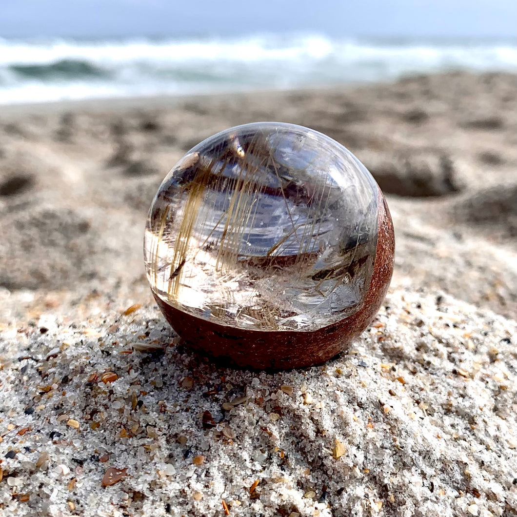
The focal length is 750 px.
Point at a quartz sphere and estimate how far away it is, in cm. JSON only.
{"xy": [269, 247], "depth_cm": 9.4}
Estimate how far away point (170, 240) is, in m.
0.099
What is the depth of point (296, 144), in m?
0.098
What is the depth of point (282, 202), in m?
0.094
